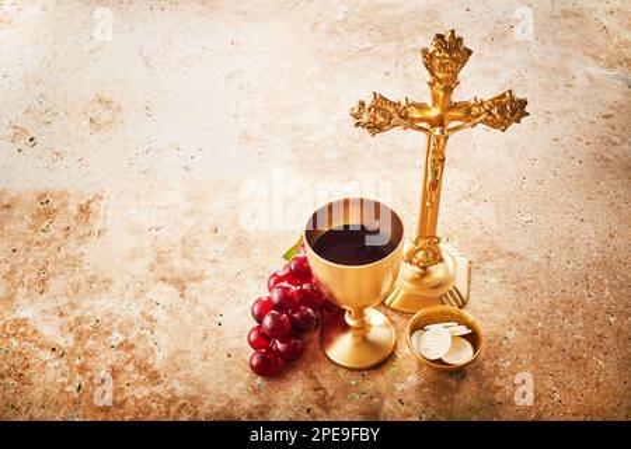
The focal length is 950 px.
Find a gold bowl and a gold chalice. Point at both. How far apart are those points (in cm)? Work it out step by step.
Gold bowl: at (445, 317), depth ≈ 86.3 cm
Gold chalice: at (355, 277), depth ≈ 78.6 cm
Gap in the image plane ≈ 9.4 cm
Depth gap = 86.3 - 78.6 = 7.7 cm
Straight-line distance = sqrt(gap in the image plane^2 + depth gap^2) = sqrt(9.4^2 + 7.7^2) = 12.2 cm
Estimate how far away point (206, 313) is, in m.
0.924
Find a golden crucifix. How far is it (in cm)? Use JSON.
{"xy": [438, 125], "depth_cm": 80.6}
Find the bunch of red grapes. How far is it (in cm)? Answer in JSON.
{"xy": [286, 316], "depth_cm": 85.1}
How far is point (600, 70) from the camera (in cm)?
121.0
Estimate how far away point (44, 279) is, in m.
0.970
